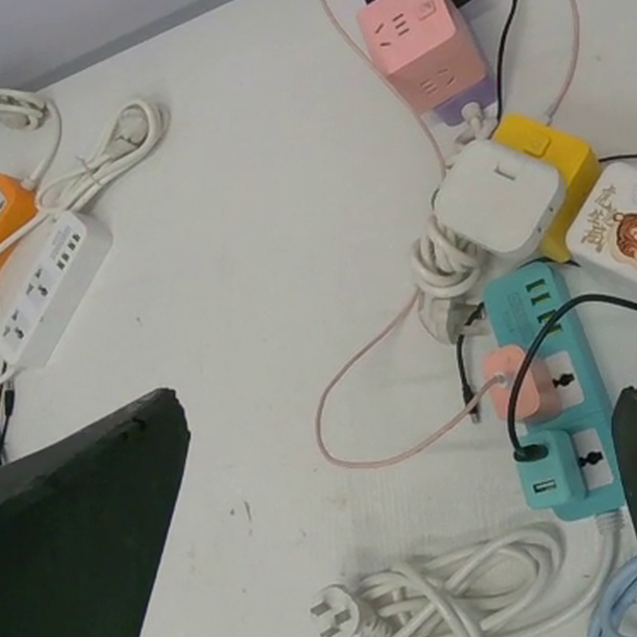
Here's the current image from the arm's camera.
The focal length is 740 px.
Prompt: A helper must lay a rope straight from the camera to one object. Which requires the shortest rope, the white power strip near <74, 254> or the socket strip near <525, 293>?
Response: The socket strip.

Prompt: Which way should I push the white power strip near <74, 254> to get it farther from the socket strip near <525, 293>: right or left, from the camera's view?
Response: Left.

Prompt: Suppose a depth-based mist overlay is applied to the picture. Which of the socket strip near <525, 293> or the white power strip near <74, 254> would be hidden more by the mist?
Response: The white power strip.

Prompt: Which direction, left or right, is a sideways-moving arm going if it passes over the socket strip near <525, 293> before the white power strip near <74, 254>?
Response: Left.

